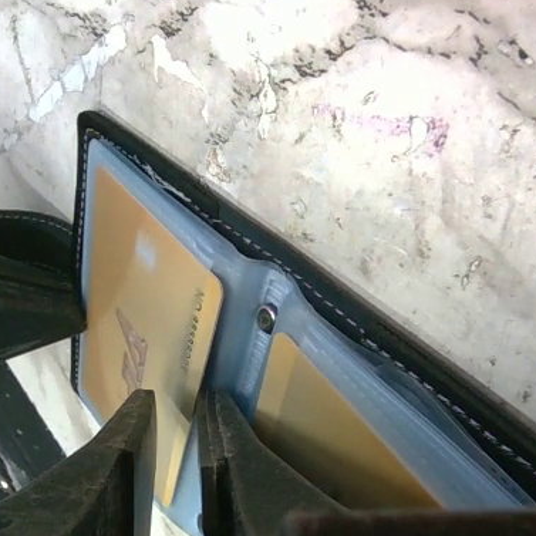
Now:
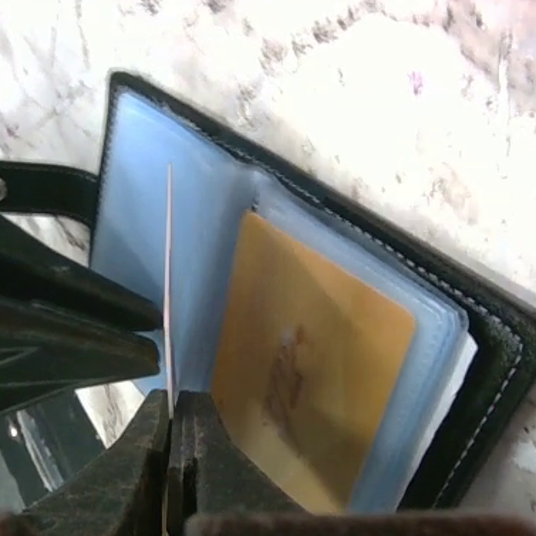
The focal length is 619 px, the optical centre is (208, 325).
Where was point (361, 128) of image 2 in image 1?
[366, 187]
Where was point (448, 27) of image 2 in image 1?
[478, 60]
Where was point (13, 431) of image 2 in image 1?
[3, 483]
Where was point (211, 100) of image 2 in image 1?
[175, 143]
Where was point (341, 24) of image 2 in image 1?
[329, 54]
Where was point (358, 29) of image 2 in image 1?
[353, 60]
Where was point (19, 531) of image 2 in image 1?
on the gripper
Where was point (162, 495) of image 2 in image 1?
on the gripper
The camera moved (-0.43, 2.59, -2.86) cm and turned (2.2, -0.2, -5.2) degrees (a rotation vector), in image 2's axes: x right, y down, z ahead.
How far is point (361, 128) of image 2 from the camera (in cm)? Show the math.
Same point in image 1: (366, 187)
Lens distortion: small
With the camera's turn undone = (366, 187) rotated by (-2.2, 0.2, 5.2) degrees = (378, 226)
Disparity in y = 226 - 128 = 98 px
Pixels from centre = 226 - 325 = -99 px
Depth = (focal length * move down - pixels from centre * move ahead) / disparity = (619 * 2.59 - (-99) * (-2.86)) / 98 = (1603.21 - 283.14) / 98 = 1320.07 / 98 = 13.5 cm
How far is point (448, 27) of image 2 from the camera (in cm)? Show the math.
Same point in image 1: (478, 60)
Lens distortion: small
With the camera's turn undone = (478, 60) rotated by (-2.2, 0.2, 5.2) degrees = (498, 112)
Disparity in y = 112 - 27 = 85 px
Pixels from centre = 112 - 325 = -213 px
Depth = (focal length * move down - pixels from centre * move ahead) / disparity = (619 * 2.59 - (-213) * (-2.86)) / 85 = (1603.21 - 609.18) / 85 = 994.03 / 85 = 11.7 cm
